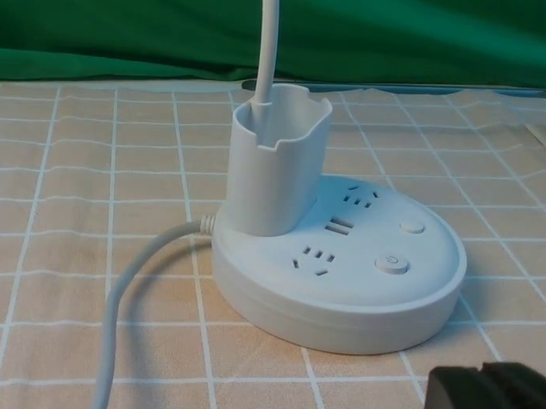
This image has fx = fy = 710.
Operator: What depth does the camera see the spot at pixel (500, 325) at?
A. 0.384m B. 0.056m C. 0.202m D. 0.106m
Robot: A. 0.384m
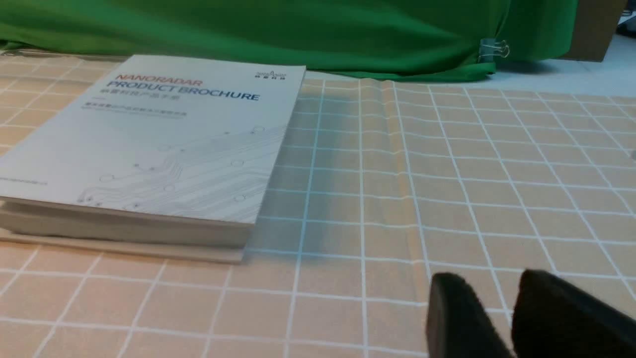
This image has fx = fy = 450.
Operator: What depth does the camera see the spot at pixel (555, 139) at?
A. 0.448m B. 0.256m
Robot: A. 0.448m
